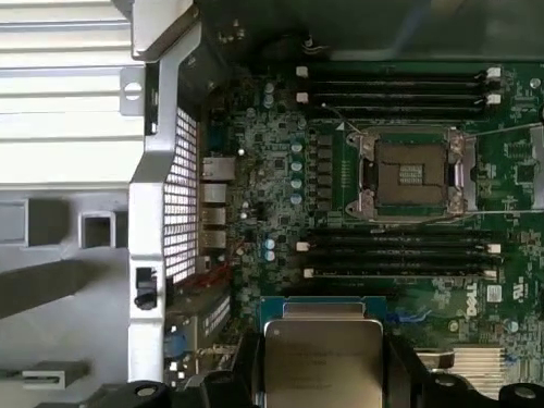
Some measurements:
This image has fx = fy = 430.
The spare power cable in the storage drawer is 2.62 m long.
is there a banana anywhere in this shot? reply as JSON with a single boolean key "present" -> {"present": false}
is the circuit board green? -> Yes, it's green.
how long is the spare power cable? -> 2.62 m
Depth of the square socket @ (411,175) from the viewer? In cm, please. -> 34.0 cm.
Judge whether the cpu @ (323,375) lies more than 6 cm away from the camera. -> Yep.
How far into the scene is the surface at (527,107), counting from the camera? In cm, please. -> 33.8 cm.
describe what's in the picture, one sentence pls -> A gripper holds a flat metal-topped chip over a green Dell motherboard with an open processor socket and dark memory slots, inside a metal computer case.
